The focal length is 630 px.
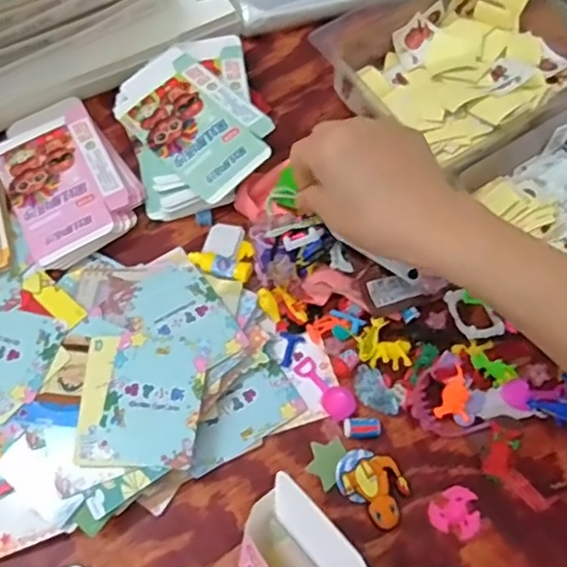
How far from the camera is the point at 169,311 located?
0.447m

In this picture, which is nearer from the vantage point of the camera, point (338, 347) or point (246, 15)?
point (338, 347)

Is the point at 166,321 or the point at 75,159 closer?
the point at 166,321

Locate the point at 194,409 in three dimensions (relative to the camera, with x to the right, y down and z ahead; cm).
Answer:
(-5.8, 8.0, 41.1)

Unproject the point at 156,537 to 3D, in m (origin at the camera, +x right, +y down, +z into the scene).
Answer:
(-0.079, 0.156, 0.400)

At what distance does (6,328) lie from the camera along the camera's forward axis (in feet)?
1.457

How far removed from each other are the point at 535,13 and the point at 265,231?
12.50 inches

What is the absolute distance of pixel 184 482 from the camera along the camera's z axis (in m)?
0.412

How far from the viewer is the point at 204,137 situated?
489 millimetres

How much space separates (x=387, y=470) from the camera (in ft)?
1.355

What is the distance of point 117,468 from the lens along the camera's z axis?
0.394 metres

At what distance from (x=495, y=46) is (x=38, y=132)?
0.397m

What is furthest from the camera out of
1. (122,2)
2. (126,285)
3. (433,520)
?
(122,2)

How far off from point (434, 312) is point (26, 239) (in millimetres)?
307

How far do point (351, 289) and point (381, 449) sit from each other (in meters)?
0.108

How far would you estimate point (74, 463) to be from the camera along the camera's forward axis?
1.301ft

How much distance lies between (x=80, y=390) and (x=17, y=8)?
0.289 m

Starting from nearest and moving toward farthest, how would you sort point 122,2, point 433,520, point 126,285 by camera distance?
point 433,520 < point 126,285 < point 122,2

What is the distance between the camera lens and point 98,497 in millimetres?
390

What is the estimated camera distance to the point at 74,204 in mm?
477

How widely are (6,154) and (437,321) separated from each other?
366 millimetres

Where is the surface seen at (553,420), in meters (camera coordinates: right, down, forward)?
(0.177, 0.089, 0.438)

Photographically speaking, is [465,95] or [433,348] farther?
[465,95]
